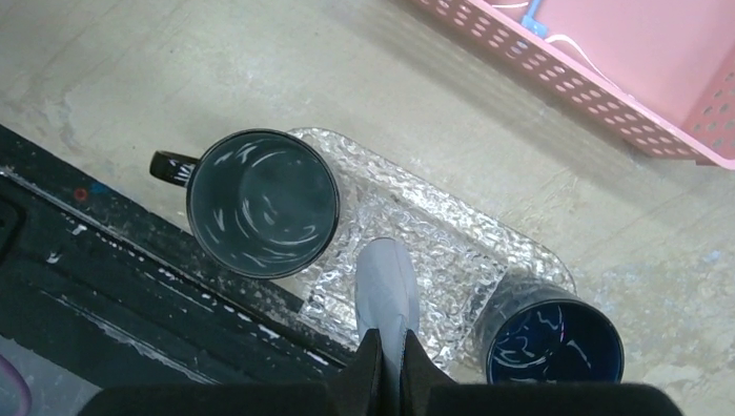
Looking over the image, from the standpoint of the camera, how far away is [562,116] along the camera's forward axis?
0.354 m

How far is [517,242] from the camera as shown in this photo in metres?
0.361

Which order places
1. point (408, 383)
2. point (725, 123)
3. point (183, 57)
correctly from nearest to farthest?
point (408, 383) → point (725, 123) → point (183, 57)

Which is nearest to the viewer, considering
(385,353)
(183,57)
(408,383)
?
(408,383)

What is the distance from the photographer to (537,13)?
347 mm

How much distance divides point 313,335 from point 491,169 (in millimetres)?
197

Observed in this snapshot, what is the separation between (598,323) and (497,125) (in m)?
0.165

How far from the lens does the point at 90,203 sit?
14.69 inches

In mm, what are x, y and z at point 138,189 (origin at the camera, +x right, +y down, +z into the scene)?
(-179, -14, 370)

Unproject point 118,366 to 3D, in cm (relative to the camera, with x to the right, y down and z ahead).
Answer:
(-19.9, 12.7, 37.4)

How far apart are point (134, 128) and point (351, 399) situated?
349 millimetres

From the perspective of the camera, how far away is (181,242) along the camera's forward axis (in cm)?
37.3

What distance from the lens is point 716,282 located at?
0.359 metres

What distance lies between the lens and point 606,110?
12.25 inches

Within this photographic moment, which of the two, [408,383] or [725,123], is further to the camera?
[725,123]

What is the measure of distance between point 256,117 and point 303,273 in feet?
0.420

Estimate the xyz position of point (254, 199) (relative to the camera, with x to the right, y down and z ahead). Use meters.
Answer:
(-0.084, -0.006, 0.352)

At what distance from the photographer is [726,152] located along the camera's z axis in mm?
284

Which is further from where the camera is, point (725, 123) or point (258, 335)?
point (258, 335)

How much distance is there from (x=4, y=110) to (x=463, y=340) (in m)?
0.400

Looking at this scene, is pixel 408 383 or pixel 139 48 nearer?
pixel 408 383

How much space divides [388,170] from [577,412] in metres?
0.333

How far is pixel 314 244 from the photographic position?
0.982 feet
